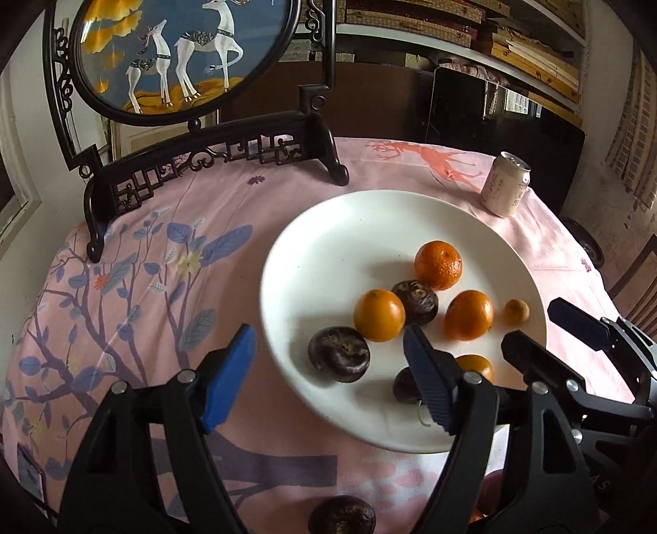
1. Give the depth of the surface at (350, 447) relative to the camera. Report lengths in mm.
132mm
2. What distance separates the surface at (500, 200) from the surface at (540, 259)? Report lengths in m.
0.106m
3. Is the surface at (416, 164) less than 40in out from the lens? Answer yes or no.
yes
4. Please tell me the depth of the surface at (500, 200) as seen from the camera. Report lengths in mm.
302mm
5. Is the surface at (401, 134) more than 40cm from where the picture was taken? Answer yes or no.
yes
